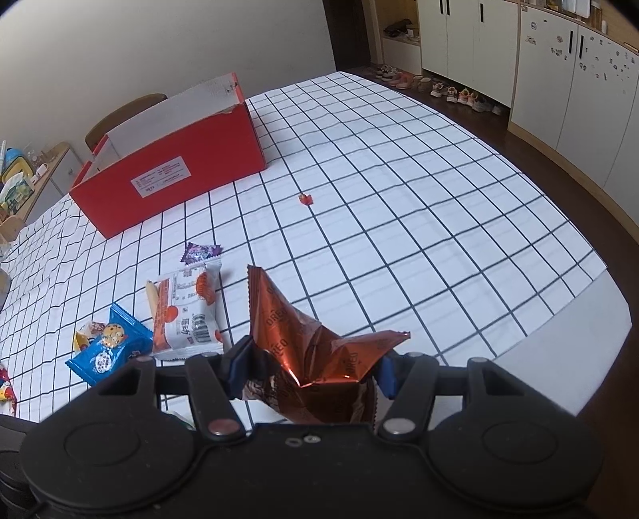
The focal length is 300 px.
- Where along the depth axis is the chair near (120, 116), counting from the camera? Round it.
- The photo places the chair near (120, 116) at a depth of 36 inches.
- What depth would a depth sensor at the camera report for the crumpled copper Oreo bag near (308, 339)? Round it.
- The depth at the crumpled copper Oreo bag near (308, 339) is 5 inches.
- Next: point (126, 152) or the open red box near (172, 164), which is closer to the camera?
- In the depth comparison of point (126, 152) and the open red box near (172, 164), the closer one is the open red box near (172, 164).
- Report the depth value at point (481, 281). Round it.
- The camera sees point (481, 281) at a depth of 9 inches.
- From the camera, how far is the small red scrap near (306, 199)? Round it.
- The camera is separated from the small red scrap near (306, 199) by 13 inches.
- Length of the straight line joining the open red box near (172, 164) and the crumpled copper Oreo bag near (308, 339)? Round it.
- The 3D distance between the open red box near (172, 164) and the crumpled copper Oreo bag near (308, 339) comes to 13 inches.
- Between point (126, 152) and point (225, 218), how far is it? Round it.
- Point (225, 218) and point (126, 152) are 13 inches apart.
